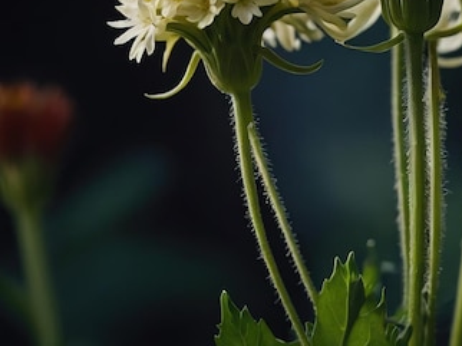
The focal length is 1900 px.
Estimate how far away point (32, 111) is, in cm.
58.9
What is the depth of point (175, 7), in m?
0.388
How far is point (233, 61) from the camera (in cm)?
39.7
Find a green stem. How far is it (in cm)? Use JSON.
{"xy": [402, 161], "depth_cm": 42.0}
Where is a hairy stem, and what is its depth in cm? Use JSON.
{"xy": [281, 216], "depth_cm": 39.9}
